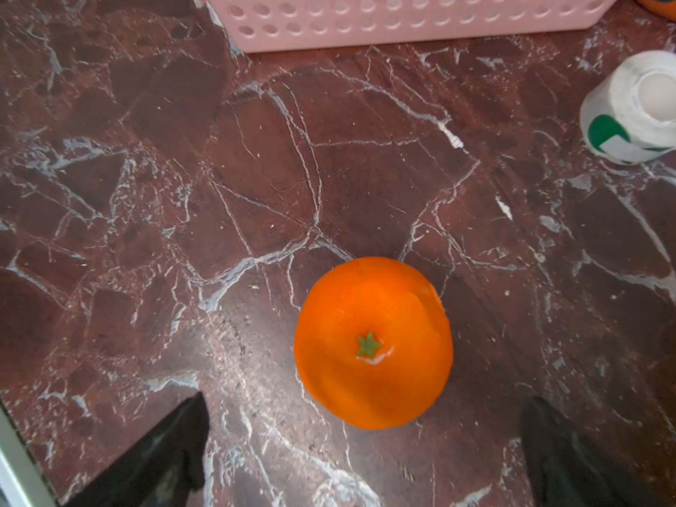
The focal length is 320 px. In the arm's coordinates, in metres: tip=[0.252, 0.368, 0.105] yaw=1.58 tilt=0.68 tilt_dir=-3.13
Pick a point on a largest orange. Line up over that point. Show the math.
Largest orange: at (373, 337)
Where the gripper would land: (363, 382)
Error right in the image ≈ 0.004 m
Error up in the image ≈ 0.018 m
Image right, in the arm's axes = (cos(yaw), sin(yaw)) = (cos(1.58), sin(1.58)) = (-0.009, 1.000)
Image up, in the arm's axes = (-sin(yaw), cos(yaw)) = (-1.000, -0.009)
Move = error right · image right + error up · image up = 0.004 · (-0.009, 1.000) + 0.018 · (-1.000, -0.009) = (-0.018, 0.004) m
Target = tip + move = (0.252, 0.368) + (-0.018, 0.004) = (0.234, 0.372) m
Distance to move = √((-0.018)² + 0.004²) = 0.018 m
Lined up already (within 0.02 m)? 0.018 < 0.02, so yes
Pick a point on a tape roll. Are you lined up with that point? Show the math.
Tape roll: at (647, 112)
Where the gripper would land: (363, 382)
Error right in the image ≈ 0.157 m
Error up in the image ≈ 0.129 m
Image right, in the arm's axes = (cos(yaw), sin(yaw)) = (cos(1.58), sin(1.58)) = (-0.009, 1.000)
Image up, in the arm's axes = (-sin(yaw), cos(yaw)) = (-1.000, -0.009)
Move = error right · image right + error up · image up = 0.157 · (-0.009, 1.000) + 0.129 · (-1.000, -0.009) = (-0.130, 0.156) m
Target = tip + move = (0.252, 0.368) + (-0.130, 0.156) = (0.122, 0.524) m
Distance to move = √((-0.130)² + 0.156²) = 0.203 m
Lined up (within 0.02 m)? 0.203 ≥ 0.02, so no
